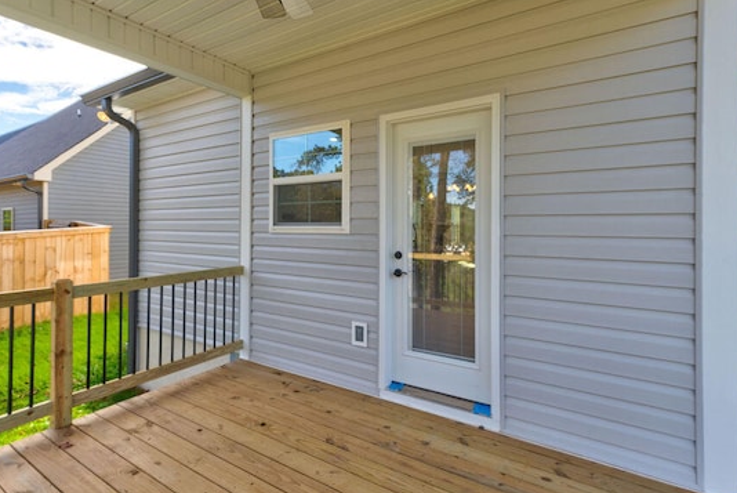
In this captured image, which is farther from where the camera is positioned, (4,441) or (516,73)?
(4,441)

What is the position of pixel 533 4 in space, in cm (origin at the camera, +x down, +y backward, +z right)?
(-145, -208, 99)

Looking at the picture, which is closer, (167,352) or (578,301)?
(578,301)

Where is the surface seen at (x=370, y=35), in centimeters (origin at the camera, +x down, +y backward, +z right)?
(-161, -270, 2)

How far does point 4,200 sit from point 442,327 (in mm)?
11869

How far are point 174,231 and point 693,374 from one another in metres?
4.75

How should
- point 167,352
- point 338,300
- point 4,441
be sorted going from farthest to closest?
point 167,352, point 4,441, point 338,300

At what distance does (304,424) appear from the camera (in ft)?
7.96

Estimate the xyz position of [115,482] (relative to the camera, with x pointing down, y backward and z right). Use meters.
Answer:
(1.15, -1.90, -1.24)

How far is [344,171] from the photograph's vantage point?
2.92 metres

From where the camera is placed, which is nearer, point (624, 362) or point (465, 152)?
point (624, 362)

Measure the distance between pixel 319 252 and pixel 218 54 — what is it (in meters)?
1.93

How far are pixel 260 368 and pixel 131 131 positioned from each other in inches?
140

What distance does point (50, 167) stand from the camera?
8159 millimetres

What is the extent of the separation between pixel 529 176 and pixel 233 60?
8.95ft

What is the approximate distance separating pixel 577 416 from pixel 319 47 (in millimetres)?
3143

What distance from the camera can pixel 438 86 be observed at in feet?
8.01

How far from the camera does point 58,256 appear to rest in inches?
258

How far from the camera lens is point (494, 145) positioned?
224cm

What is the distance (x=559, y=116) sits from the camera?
205cm

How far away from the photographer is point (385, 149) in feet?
8.86

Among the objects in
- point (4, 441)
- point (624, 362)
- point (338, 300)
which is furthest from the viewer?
point (4, 441)

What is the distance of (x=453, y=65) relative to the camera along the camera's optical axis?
2.38 metres
